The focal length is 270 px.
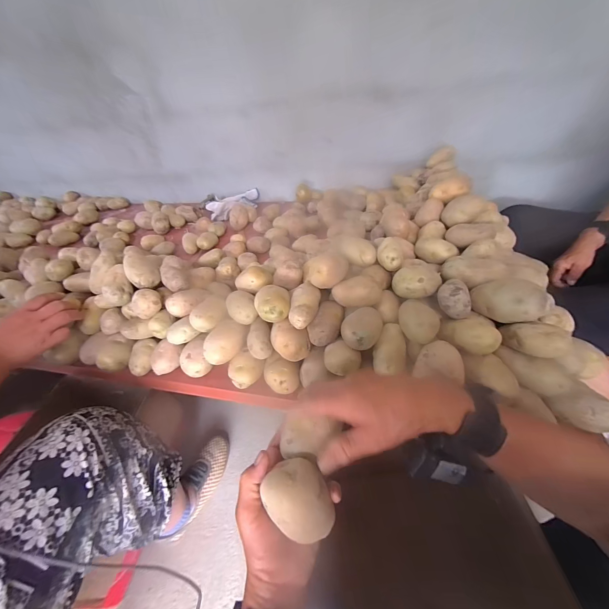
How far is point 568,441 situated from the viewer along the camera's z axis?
0.22 meters

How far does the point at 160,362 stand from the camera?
487 millimetres

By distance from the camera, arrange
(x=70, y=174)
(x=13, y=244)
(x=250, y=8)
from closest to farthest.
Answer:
1. (x=250, y=8)
2. (x=13, y=244)
3. (x=70, y=174)

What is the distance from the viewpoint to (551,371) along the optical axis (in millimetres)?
345

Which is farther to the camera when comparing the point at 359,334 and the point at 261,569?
the point at 359,334

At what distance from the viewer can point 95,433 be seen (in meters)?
0.37

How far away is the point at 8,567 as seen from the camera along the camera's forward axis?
0.28m

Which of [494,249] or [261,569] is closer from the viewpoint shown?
[261,569]

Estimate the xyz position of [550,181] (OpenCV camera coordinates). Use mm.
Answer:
(774, -387, 864)

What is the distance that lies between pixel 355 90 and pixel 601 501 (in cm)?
102.0

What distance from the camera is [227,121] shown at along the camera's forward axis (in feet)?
2.98

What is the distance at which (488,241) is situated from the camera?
451mm

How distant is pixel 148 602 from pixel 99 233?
96.0 cm

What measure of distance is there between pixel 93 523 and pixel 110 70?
1159mm

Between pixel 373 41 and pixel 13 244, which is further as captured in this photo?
pixel 13 244

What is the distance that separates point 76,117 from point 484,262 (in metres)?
1.32

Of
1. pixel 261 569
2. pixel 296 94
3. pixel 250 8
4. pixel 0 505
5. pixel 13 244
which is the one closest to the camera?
pixel 261 569

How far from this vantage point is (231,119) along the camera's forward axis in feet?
2.96

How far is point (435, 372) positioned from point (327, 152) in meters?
0.84

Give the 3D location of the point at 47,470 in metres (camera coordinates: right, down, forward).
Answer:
(-0.307, 0.198, 0.328)

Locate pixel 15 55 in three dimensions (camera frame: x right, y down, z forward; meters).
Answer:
(-0.912, -0.785, 0.868)

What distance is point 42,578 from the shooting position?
29.1 centimetres

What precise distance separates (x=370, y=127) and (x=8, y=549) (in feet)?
3.80
